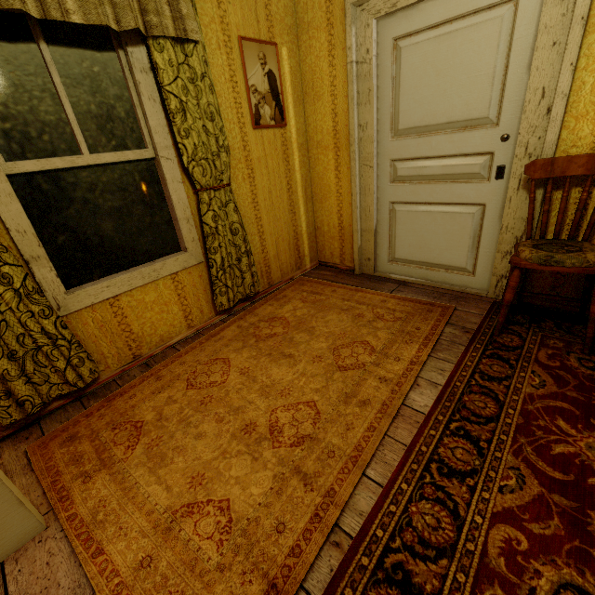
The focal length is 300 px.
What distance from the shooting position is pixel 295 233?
3.31 meters

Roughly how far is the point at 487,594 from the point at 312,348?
147 cm

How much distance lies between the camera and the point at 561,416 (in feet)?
4.88

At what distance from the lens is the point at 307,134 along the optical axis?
3.10 m

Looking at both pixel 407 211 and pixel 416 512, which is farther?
pixel 407 211

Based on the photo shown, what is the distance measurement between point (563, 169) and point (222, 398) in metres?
2.55

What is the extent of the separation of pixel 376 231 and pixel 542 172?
140 cm

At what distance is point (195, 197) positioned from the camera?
7.74 feet

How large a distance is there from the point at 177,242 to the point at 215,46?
1477 mm

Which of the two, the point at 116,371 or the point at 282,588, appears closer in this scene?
the point at 282,588

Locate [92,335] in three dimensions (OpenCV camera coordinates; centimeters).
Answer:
(-140, 26, 203)

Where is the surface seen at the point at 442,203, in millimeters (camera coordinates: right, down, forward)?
(1252, -817, 2576)

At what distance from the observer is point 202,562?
112cm

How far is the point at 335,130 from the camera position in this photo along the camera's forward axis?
2.88 m

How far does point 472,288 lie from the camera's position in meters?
2.69

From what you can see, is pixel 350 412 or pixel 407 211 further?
pixel 407 211

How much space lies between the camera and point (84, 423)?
1.82 m

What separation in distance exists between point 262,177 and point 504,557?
2896mm

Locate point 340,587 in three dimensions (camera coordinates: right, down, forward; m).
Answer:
(0.15, 0.99, 1.02)

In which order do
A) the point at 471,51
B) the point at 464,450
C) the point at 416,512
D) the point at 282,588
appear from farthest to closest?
1. the point at 471,51
2. the point at 464,450
3. the point at 416,512
4. the point at 282,588

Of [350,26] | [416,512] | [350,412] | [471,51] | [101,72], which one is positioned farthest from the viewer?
[350,26]

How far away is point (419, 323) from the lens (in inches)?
91.7

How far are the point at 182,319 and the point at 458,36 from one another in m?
2.92
